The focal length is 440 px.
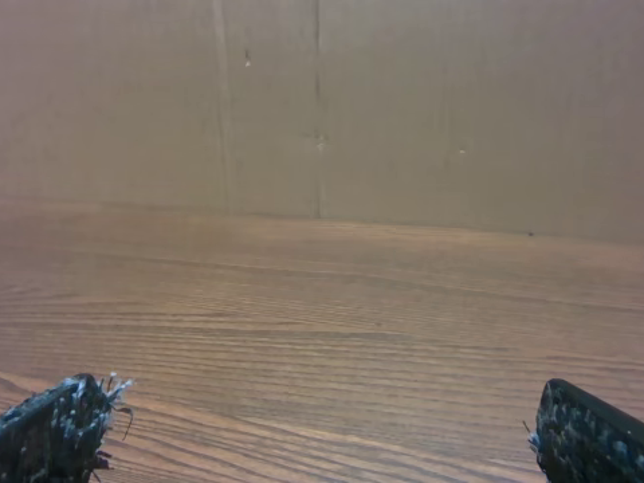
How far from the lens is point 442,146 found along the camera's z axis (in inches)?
22.58

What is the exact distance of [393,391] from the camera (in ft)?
1.120

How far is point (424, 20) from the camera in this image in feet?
1.709

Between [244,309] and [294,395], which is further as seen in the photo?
[244,309]

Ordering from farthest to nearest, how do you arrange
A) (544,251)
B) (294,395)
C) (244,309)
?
(544,251) → (244,309) → (294,395)

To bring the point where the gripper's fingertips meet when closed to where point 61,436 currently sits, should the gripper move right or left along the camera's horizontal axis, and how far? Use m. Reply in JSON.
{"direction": "left", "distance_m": 0.050}

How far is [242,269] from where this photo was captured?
1.716 ft

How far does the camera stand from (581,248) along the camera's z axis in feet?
1.788

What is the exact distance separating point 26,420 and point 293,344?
330 mm

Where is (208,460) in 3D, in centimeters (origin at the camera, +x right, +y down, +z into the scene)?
(-7.5, 14.6, 29.0)

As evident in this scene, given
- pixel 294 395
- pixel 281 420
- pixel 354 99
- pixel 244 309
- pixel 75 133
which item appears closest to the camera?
pixel 281 420

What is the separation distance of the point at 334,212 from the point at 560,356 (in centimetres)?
36.3

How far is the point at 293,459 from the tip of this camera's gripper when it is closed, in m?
0.224

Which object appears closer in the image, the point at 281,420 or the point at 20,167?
the point at 281,420

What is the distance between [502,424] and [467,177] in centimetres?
35.4

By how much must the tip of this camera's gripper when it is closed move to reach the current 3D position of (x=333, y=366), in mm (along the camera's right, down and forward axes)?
(9, 72, 274)

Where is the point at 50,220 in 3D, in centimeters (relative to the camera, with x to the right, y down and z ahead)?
(-42.2, -3.2, 67.8)

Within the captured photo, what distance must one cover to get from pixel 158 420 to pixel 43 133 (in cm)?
60.4

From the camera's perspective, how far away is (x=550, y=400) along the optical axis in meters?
0.089

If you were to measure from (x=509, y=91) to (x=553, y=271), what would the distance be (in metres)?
0.224

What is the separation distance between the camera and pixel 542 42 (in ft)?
1.640

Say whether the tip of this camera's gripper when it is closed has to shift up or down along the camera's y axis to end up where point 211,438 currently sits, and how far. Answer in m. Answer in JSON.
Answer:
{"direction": "down", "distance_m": 0.104}

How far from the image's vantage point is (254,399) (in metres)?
0.339

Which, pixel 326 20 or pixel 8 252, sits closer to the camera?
pixel 326 20

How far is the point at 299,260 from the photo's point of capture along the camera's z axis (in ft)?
1.771

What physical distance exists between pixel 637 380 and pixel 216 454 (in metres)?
0.328

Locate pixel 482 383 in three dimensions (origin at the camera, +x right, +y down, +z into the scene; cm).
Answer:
(12.8, 11.3, 34.6)
